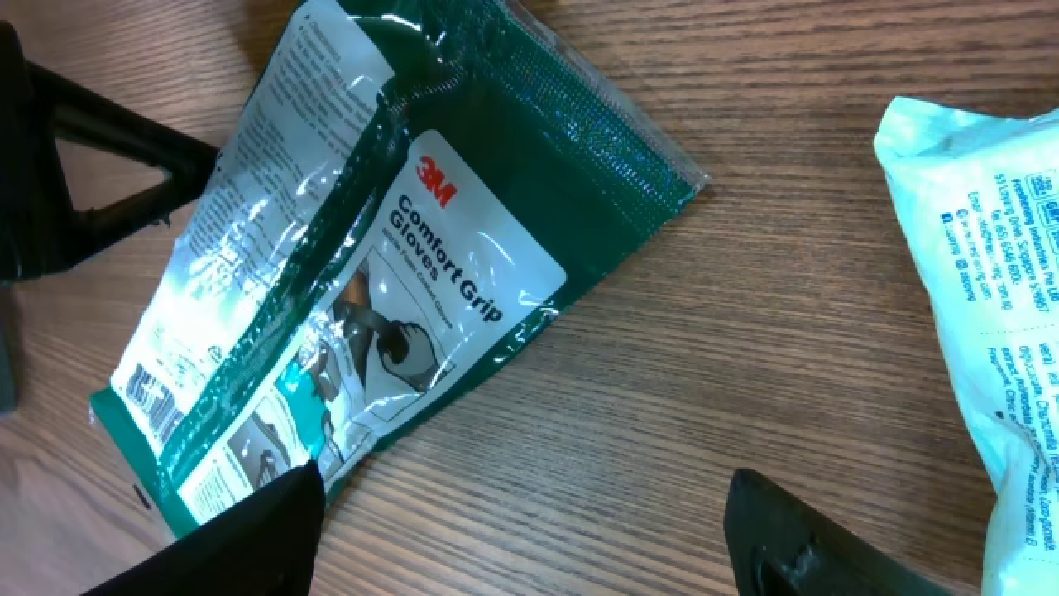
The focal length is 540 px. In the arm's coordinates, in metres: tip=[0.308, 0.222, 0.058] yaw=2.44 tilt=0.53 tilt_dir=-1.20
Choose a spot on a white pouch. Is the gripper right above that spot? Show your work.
White pouch: at (993, 249)
Spot straight below the gripper: (634, 378)
Offset right in the image ≈ 0.070 m
Offset up in the image ≈ 0.043 m
Image right, in the arm's axes = (cos(yaw), sin(yaw)) = (cos(2.44), sin(2.44)) = (-0.764, 0.645)
Image up, in the arm's axes = (-sin(yaw), cos(yaw)) = (-0.645, -0.764)
Move = offset right × image right + offset up × image up = 0.070 × (-0.764, 0.645) + 0.043 × (-0.645, -0.764) = (-0.081, 0.012) m
New position = tip + move = (0.308, 0.222) + (-0.081, 0.012) = (0.227, 0.234) m
Length of the move = √((-0.081)² + 0.012²) = 0.082 m
Lined up (within 0.02 m)? 0.082 ≥ 0.02, so no
